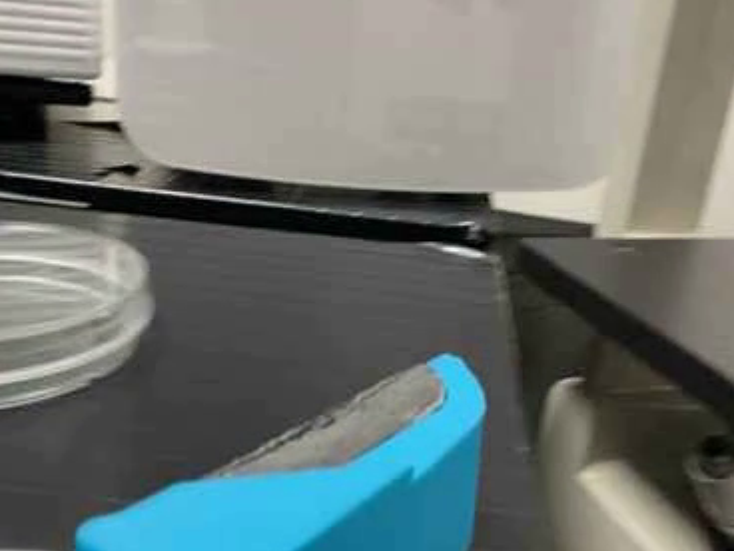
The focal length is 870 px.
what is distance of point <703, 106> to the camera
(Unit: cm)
In this image, the depth of point <703, 106> is roughly 34.8 centimeters.
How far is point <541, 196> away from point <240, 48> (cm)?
Point <240, 48> lies at a distance from point <541, 196> of about 16.3 centimeters.
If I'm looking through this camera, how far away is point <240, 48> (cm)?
Along the camera's viewing axis, point <240, 48> is 42.1 centimeters out.
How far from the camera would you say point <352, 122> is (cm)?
The distance between the lens and point <352, 122> is 42.7 centimeters.
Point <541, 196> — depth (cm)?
The z-distance from the camera to point <541, 196> is 42.3 centimeters.
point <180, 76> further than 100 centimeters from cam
no
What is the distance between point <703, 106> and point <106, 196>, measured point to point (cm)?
A string stretched from point <703, 106> to point <106, 196> would measure 27.0 centimeters.
